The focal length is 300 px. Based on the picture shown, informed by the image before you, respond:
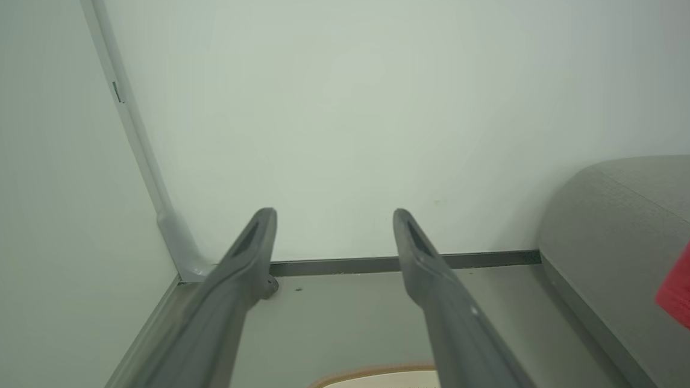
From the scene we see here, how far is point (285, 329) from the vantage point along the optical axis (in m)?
0.612

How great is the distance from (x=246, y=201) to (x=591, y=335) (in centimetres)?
79.3

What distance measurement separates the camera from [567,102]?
582 millimetres

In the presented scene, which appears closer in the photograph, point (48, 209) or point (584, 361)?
point (48, 209)

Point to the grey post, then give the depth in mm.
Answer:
(126,116), 522 mm

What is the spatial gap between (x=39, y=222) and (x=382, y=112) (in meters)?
0.562

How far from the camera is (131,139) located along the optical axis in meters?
0.532

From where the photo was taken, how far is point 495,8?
504 mm

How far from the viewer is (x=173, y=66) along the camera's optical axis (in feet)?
1.689

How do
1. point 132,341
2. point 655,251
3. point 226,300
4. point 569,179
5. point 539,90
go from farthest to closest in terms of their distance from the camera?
point 569,179, point 539,90, point 132,341, point 655,251, point 226,300

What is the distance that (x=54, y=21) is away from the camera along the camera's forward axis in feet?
1.246

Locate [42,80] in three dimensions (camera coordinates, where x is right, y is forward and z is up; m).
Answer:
(-0.408, 0.361, 0.155)

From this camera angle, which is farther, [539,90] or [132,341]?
[539,90]

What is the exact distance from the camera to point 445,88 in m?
0.561

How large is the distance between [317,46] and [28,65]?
0.411 meters

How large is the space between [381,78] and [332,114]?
11.1 cm

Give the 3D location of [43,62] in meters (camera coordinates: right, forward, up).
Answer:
(-0.408, 0.362, 0.180)

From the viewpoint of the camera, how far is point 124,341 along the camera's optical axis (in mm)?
476
